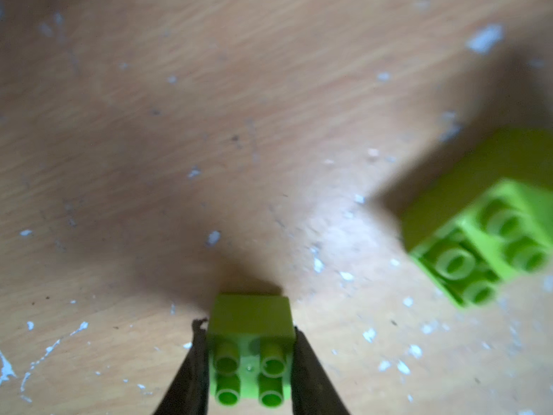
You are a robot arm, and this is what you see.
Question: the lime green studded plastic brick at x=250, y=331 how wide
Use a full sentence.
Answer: The width across the lime green studded plastic brick at x=250, y=331 works out to 29 millimeters.

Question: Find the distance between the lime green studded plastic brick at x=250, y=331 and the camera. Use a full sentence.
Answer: The estimated depth of the lime green studded plastic brick at x=250, y=331 from the camera is 83 millimeters.

